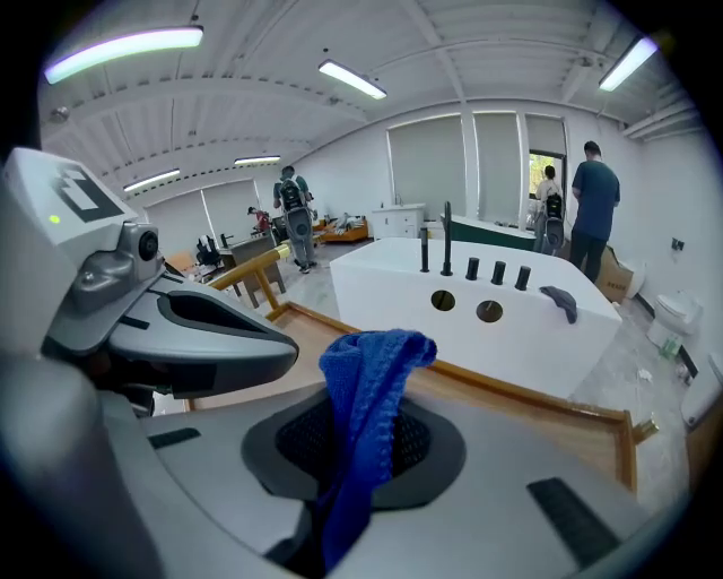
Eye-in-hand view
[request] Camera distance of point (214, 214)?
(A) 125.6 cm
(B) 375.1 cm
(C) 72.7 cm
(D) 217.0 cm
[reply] (B) 375.1 cm
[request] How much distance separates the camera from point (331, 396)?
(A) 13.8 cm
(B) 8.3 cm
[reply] (B) 8.3 cm
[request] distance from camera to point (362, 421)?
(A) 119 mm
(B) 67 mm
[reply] (B) 67 mm
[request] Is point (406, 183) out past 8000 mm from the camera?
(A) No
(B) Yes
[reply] (A) No
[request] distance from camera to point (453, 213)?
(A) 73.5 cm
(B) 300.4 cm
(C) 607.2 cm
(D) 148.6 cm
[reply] (B) 300.4 cm
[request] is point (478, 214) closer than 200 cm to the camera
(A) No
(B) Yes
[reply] (A) No
